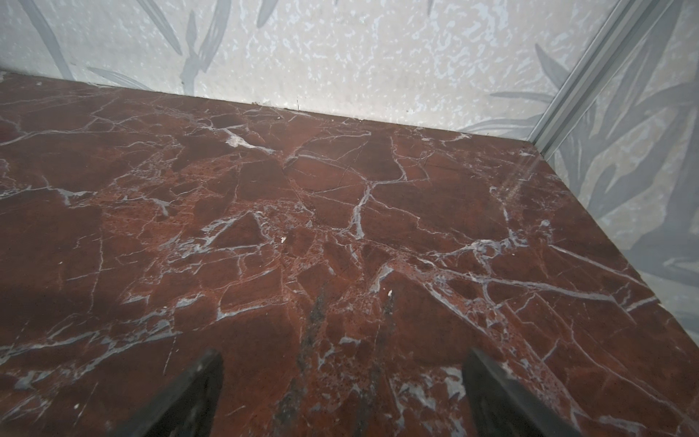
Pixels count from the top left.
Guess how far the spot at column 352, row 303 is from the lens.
~18.9 centimetres

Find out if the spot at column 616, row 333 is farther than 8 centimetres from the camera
yep

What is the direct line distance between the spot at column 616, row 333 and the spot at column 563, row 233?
~9.7 centimetres

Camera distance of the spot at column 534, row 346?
~18.2 centimetres

